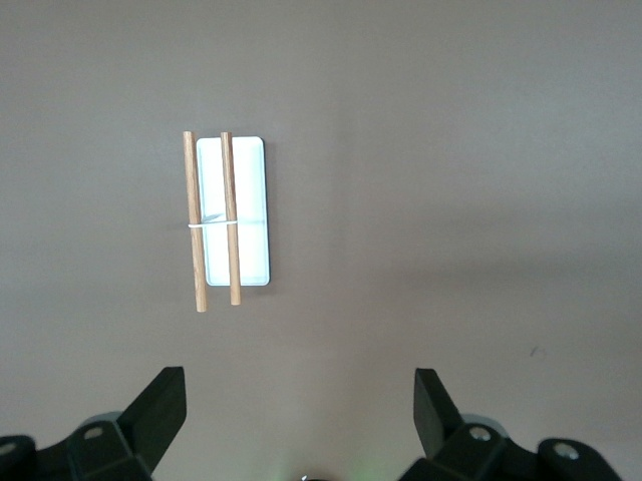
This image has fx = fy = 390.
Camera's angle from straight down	9 deg
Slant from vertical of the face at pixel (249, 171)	89 deg
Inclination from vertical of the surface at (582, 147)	90 deg
